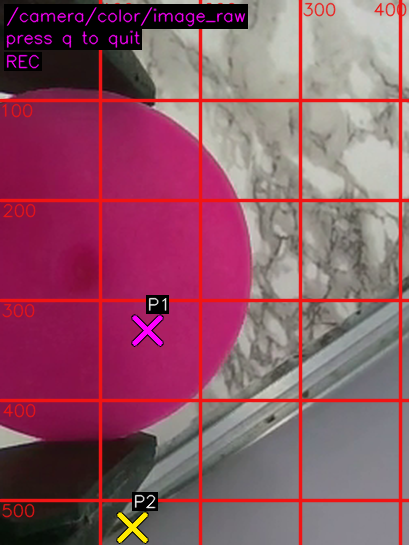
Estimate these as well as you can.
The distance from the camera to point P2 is 45 cm.
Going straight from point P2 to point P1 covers 37 cm.
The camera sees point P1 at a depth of 13 cm.
